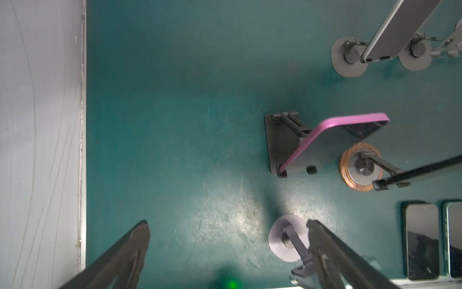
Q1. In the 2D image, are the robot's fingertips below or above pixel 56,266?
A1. above

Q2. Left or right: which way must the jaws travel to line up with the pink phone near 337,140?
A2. right

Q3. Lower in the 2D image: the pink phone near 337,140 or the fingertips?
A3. the fingertips

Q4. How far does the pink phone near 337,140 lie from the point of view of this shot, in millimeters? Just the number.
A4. 185

